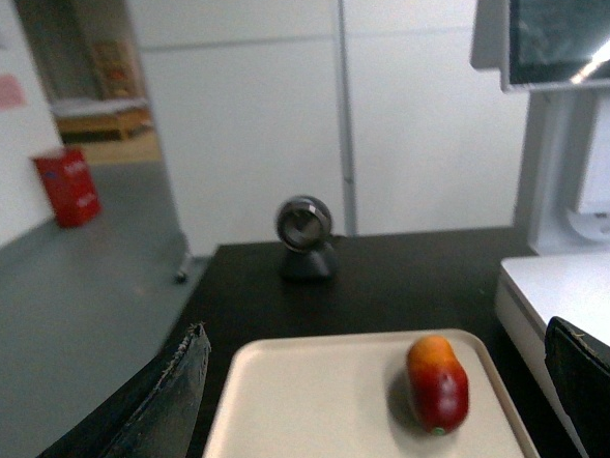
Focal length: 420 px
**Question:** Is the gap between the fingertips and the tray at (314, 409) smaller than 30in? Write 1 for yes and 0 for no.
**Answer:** 1

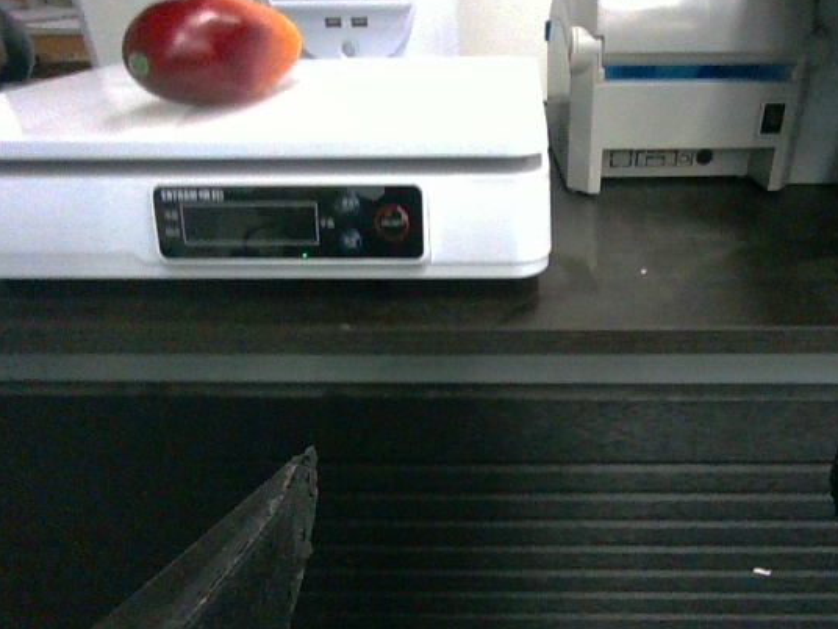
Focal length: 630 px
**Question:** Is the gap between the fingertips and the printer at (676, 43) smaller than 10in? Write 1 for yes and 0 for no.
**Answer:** 0

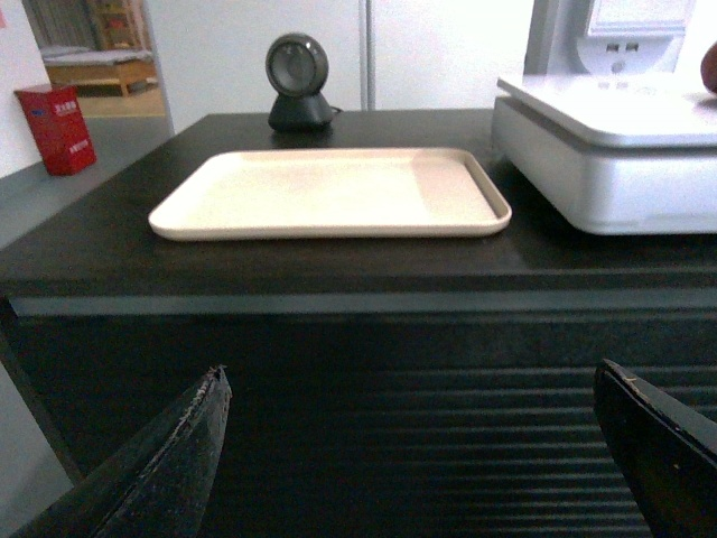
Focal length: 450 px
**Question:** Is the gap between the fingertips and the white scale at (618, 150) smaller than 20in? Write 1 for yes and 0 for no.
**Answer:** 1

